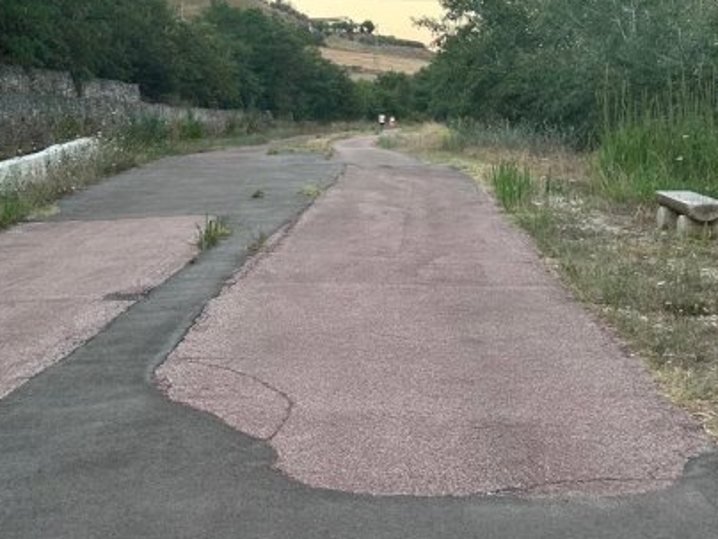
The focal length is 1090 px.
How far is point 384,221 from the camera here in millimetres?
13540

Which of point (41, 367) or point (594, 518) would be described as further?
point (41, 367)

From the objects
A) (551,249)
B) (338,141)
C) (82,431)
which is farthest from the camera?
(338,141)

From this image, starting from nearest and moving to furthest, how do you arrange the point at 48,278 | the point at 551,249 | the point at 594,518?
1. the point at 594,518
2. the point at 48,278
3. the point at 551,249

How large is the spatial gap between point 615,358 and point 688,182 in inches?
353

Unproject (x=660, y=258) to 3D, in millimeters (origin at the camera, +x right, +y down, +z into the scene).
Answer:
(2929, -104, 10829)

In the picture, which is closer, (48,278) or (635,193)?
(48,278)

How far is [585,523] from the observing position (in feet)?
13.9

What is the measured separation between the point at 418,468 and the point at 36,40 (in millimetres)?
24051

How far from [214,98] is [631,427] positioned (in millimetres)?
53546

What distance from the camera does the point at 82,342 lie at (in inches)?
278

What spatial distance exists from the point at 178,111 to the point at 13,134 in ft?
86.0

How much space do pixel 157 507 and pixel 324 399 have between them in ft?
5.59

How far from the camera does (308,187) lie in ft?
55.6

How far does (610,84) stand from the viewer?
75.8 ft

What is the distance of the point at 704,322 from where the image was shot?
8.04 meters

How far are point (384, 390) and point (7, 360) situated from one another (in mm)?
2394

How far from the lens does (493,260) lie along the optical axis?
1075 centimetres

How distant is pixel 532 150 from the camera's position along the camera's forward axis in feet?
90.1

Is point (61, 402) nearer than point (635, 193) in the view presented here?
Yes

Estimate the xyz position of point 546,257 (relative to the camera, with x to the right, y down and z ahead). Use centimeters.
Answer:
(188, -12, 1109)

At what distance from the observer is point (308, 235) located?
12077 millimetres

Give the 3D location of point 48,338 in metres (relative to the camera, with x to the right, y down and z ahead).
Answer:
(-2.08, 0.46, 7.16)
